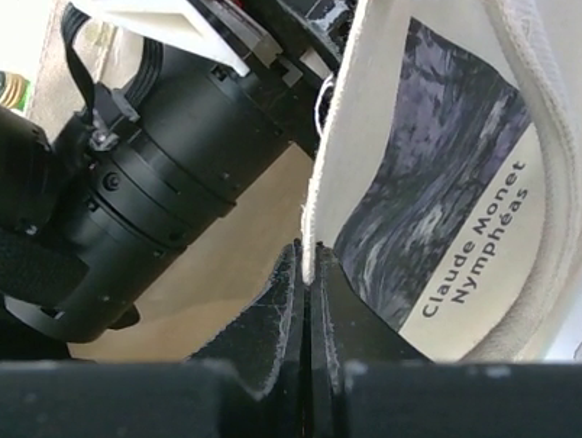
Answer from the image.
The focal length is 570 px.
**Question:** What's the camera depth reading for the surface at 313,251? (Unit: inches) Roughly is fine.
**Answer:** 5 inches

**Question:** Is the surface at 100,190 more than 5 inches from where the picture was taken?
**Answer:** yes

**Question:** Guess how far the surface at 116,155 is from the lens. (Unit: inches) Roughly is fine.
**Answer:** 8 inches

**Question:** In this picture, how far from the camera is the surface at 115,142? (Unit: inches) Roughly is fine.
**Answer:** 8 inches

